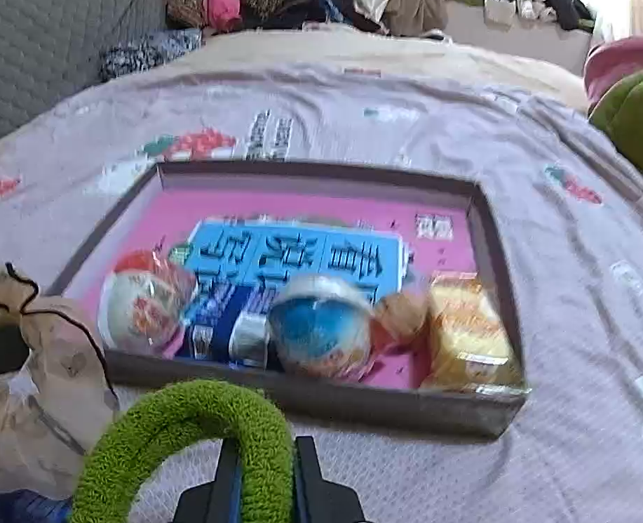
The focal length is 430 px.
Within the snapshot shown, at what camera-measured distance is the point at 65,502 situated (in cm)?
12.6

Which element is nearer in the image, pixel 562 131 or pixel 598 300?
pixel 598 300

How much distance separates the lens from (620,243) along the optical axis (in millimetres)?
352

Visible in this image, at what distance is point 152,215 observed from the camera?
367 millimetres

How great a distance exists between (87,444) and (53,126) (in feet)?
2.226

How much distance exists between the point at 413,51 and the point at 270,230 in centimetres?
100.6

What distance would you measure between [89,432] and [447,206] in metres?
0.328

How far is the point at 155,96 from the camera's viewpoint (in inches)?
26.46

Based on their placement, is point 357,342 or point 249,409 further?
point 357,342

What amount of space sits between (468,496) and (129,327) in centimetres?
20.0

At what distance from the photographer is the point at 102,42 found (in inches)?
41.39

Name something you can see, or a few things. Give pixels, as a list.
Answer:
- fuzzy green ring [177, 411]
- beige tie [50, 404]

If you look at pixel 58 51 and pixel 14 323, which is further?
pixel 58 51

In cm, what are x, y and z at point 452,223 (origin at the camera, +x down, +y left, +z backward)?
(-3.4, -11.1, -35.3)

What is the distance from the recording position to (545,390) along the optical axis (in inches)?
8.95

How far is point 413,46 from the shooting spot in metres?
1.183

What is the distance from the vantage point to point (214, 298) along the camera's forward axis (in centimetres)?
25.2

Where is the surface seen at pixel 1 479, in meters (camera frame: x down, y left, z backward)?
(0.075, 0.116, -0.109)
